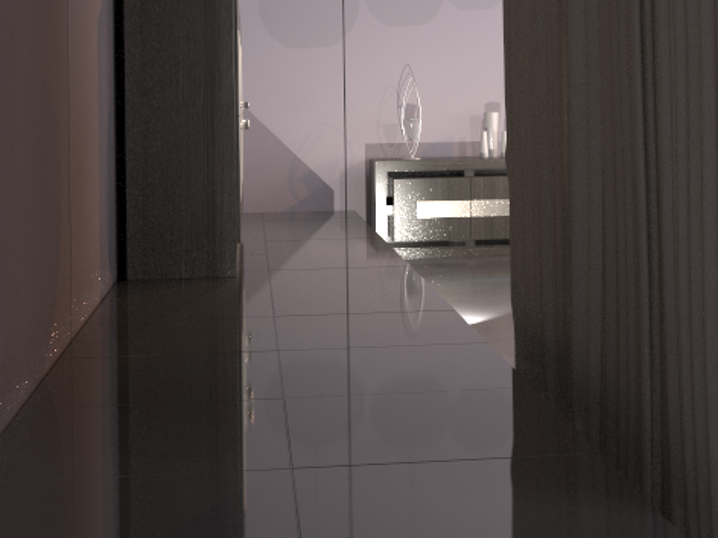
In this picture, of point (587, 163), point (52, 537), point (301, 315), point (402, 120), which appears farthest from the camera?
point (402, 120)

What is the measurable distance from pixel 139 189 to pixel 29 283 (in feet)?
5.76

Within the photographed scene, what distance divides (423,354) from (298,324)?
0.56 metres

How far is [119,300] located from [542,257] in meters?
1.43

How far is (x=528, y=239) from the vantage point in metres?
3.47

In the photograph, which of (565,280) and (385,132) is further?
(385,132)

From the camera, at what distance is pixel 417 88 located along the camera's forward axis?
25.9 feet

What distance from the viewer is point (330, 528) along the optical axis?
189 cm

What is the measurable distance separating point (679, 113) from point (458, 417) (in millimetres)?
710

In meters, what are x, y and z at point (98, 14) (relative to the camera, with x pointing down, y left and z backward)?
(-0.76, 0.78, -4.02)

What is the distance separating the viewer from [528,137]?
11.3 feet

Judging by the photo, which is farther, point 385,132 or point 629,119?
point 385,132

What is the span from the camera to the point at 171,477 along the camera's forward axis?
2.16m

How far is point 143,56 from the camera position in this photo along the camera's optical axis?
4482mm

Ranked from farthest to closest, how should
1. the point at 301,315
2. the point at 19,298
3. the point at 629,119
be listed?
the point at 301,315, the point at 19,298, the point at 629,119

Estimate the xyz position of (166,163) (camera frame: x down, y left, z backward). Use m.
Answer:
(-0.35, 0.64, -4.53)

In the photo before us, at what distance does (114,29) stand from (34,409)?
2.16m

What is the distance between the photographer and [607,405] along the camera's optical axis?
108 inches

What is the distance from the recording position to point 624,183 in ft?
8.45

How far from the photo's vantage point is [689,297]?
216 cm

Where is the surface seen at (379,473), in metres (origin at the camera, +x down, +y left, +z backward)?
(0.31, -0.03, -2.15)

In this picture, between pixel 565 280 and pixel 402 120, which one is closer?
pixel 565 280

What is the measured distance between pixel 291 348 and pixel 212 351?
0.60ft
